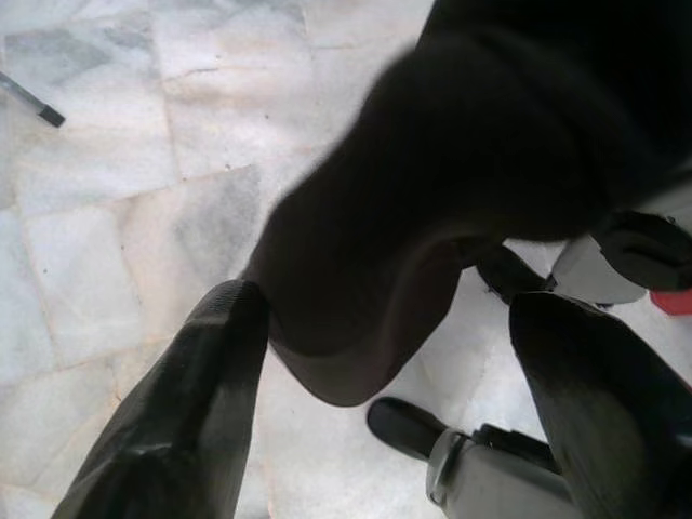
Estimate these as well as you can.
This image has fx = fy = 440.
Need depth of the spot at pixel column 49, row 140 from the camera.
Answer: 77.1 centimetres
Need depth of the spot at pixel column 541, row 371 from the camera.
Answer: 8.8 centimetres
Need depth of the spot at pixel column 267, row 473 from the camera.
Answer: 66.3 centimetres
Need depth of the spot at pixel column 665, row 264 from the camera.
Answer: 33.7 centimetres
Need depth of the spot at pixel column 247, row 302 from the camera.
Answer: 8.4 centimetres
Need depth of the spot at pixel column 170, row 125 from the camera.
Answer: 77.9 centimetres
